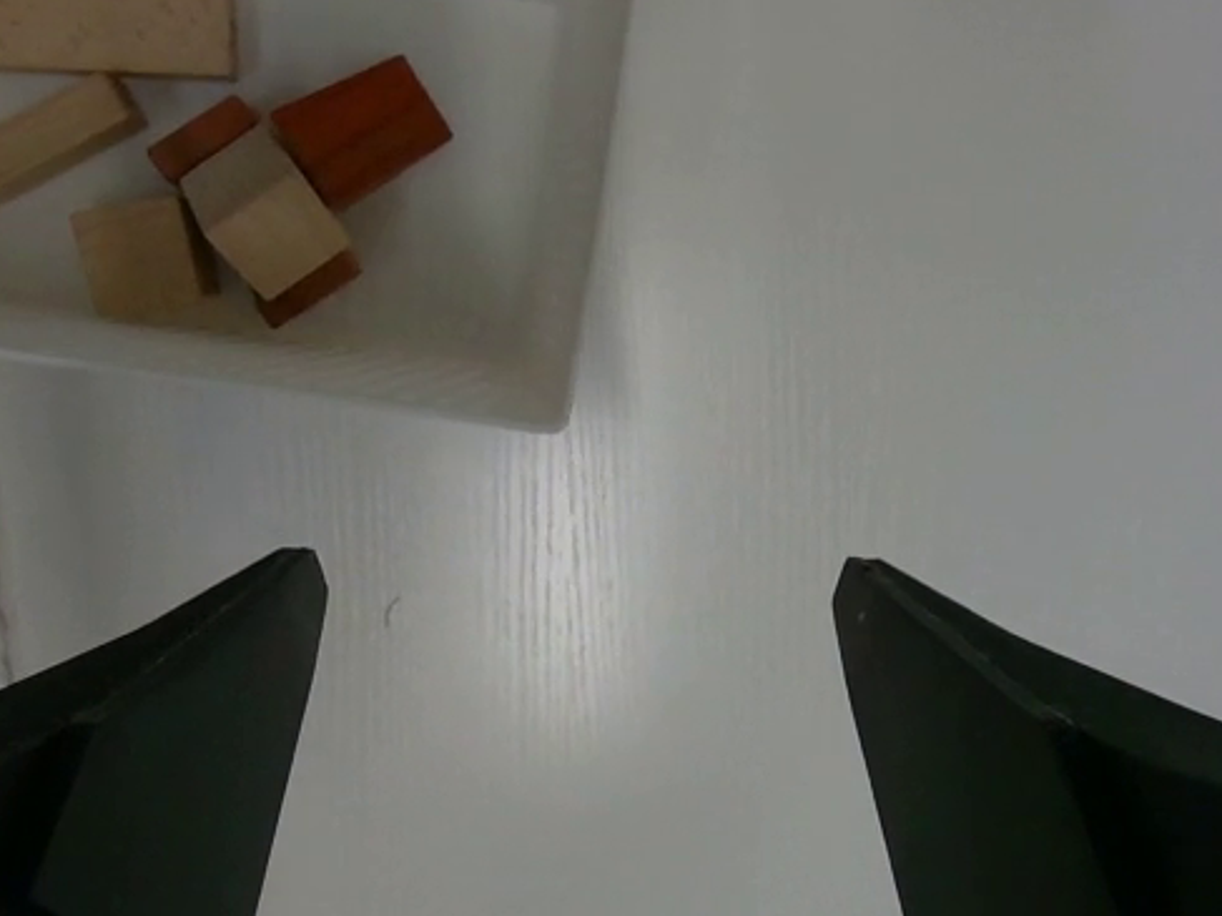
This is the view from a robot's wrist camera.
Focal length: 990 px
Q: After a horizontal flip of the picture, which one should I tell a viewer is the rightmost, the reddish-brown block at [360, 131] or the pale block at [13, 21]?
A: the pale block
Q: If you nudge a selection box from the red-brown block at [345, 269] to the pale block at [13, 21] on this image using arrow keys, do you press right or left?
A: left
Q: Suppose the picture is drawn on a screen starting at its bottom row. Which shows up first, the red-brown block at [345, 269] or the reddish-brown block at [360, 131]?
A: the red-brown block
